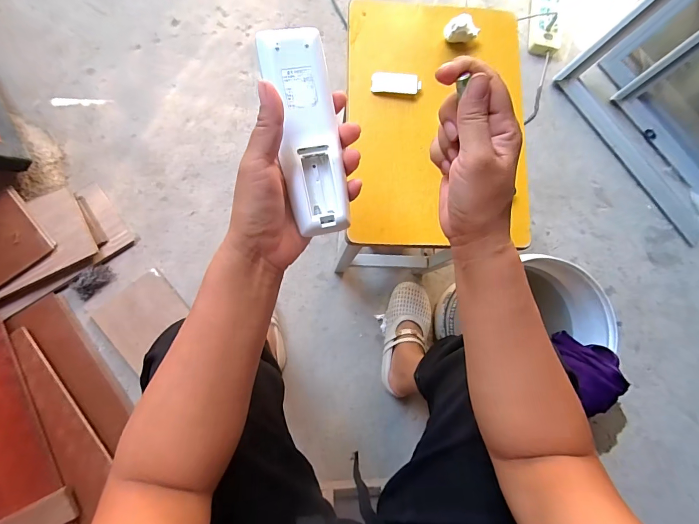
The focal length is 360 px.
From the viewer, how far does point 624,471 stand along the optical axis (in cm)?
85.9

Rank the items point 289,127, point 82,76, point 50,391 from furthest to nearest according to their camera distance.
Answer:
point 82,76 → point 50,391 → point 289,127

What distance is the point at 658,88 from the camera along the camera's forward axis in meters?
0.998

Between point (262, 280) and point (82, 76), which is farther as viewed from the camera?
point (82, 76)

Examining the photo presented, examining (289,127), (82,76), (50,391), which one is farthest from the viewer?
(82,76)

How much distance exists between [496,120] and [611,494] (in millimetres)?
285

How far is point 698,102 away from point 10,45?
6.773 feet

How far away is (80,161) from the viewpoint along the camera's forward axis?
83.3 centimetres

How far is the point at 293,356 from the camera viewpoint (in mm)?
826

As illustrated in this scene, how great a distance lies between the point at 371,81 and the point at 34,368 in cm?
86.7

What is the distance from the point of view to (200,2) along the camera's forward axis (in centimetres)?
91.3

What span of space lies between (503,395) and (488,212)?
0.156 m

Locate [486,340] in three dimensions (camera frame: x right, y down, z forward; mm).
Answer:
(114, 66, 299)

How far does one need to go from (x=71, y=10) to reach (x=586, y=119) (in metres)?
1.334

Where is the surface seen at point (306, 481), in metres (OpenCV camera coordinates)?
(-0.053, 0.274, 0.446)

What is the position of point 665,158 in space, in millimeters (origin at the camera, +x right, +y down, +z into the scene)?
(835, -274, 942)

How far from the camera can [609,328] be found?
63.4 cm

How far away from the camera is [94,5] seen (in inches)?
34.91

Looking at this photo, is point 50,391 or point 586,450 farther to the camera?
point 50,391

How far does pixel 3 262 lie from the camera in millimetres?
752

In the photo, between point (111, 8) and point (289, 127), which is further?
point (111, 8)

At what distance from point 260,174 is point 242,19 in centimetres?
90.8

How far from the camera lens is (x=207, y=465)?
0.281 meters
